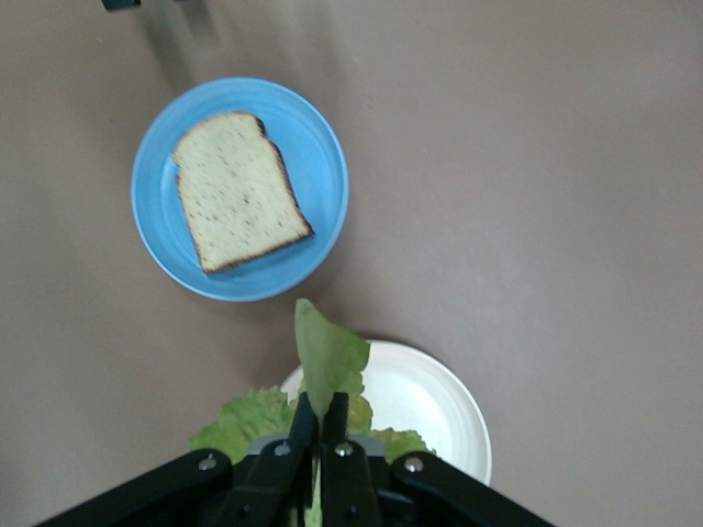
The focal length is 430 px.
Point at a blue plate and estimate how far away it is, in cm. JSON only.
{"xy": [305, 142], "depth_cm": 38.4}
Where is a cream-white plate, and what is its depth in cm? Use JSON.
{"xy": [411, 390], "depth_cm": 38.0}
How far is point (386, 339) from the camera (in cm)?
39.0
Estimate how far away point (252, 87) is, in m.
0.379
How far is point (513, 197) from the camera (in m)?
0.380
